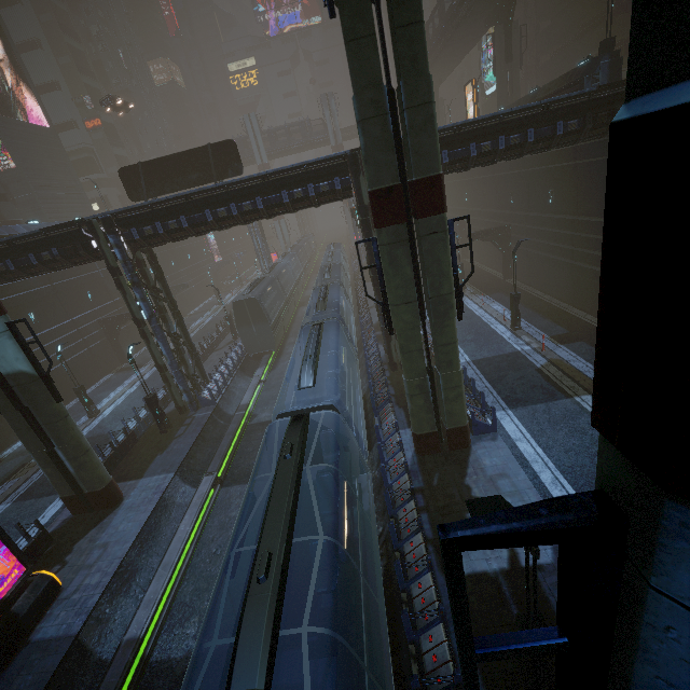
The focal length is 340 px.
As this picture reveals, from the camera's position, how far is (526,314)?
2436 cm

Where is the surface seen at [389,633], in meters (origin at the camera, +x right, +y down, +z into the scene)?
(1.22, 7.84, 9.38)

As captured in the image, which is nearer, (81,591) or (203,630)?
(203,630)

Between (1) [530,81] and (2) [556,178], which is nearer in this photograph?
(2) [556,178]

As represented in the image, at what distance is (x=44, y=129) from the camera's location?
45531mm

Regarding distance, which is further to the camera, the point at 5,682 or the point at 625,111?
the point at 5,682

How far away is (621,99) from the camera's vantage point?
1563 centimetres

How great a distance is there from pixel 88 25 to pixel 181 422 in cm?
9635

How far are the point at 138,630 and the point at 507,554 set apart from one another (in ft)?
37.3

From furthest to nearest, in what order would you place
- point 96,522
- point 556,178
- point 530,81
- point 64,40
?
point 64,40
point 530,81
point 556,178
point 96,522

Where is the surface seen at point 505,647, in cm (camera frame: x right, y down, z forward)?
(80, 151, 172)

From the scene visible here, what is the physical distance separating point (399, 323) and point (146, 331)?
15.6 m

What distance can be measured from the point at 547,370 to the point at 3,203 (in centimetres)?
5899

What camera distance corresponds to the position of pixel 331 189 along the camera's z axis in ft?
57.7

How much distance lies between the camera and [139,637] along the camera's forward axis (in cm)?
1042

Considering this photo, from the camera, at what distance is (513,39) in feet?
104

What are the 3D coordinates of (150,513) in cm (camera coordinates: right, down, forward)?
(-826, 716, 1464)

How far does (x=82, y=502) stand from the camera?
1502 centimetres

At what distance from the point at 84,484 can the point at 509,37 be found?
45812 mm

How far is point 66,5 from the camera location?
63.3m

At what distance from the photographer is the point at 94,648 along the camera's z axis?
10.6 meters

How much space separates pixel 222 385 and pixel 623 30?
4313 cm

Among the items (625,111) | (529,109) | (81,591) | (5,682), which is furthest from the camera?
(529,109)
